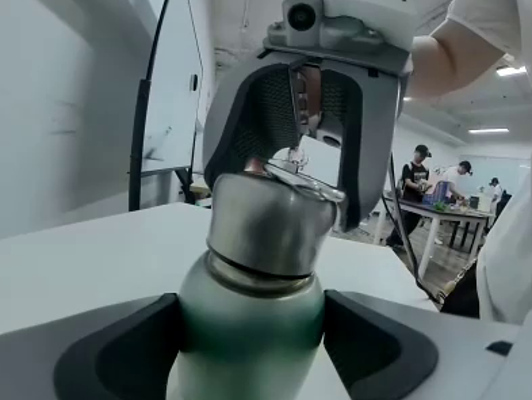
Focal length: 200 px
Taking depth into account, what's the distance between the steel lid at (x=270, y=223) and the green bottle at (x=247, y=353)? Use cm. Leave out the unit.
Answer:
4.9
Compute the depth of the green bottle in camera coordinates. Use cm. Leave out the unit.
Answer:
6.2
Give me the range from the camera to the steel lid. Use cm. Leave out the unit.
Answer:
6.3
What's the actual width across the steel lid? Use cm. Leave out the unit.
Answer:
4.1
